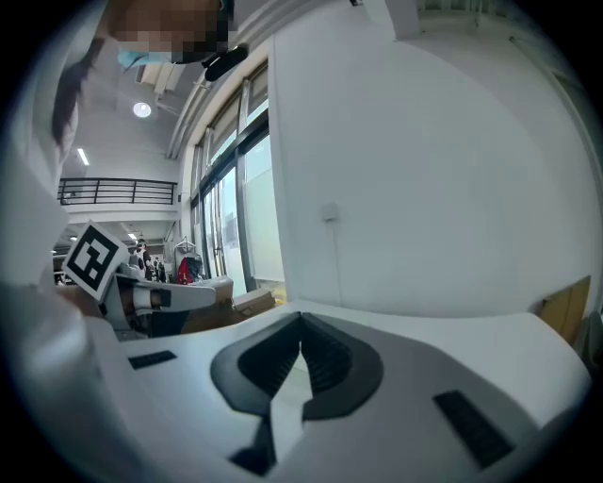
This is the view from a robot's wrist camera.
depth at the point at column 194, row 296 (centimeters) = 14.4
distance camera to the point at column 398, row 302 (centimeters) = 54.8
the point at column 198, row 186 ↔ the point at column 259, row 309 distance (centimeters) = 342.4
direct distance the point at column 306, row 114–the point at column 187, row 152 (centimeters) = 483.2
